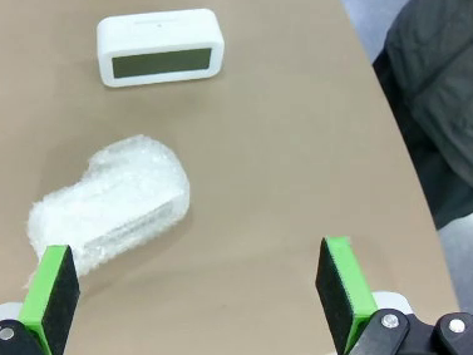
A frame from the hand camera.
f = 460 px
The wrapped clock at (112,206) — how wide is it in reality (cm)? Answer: The wrapped clock at (112,206): about 7.9 cm.
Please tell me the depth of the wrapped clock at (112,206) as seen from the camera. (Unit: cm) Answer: About 37.7 cm.
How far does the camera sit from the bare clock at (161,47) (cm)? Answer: It's about 47.0 cm away.
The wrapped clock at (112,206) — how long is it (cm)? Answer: It comes to about 15.0 cm.
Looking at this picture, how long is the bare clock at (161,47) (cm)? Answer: Approximately 13.5 cm.
